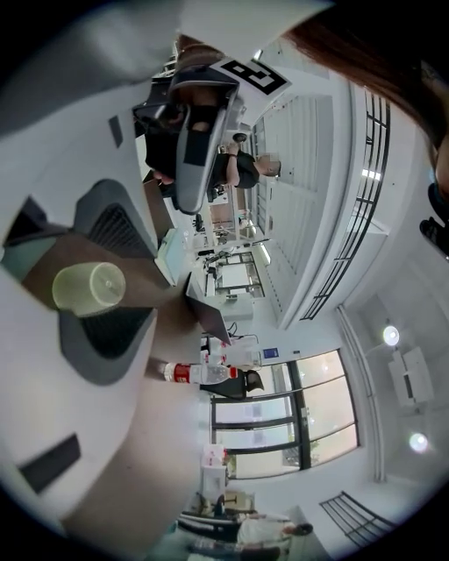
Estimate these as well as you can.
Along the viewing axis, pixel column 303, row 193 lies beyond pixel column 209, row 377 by 1.50 meters.
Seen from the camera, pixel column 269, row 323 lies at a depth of 4.14 meters.
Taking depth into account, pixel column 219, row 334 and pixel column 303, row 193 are 2.60 meters apart.
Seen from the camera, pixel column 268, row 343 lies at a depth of 3.69 meters.
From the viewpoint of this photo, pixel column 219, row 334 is 0.64 meters away.
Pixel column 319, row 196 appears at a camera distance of 1.41 meters.
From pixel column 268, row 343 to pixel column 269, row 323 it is 0.72 meters.
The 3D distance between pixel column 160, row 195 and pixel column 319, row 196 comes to 2.07 meters.
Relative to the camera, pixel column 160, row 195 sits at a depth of 0.45 meters.
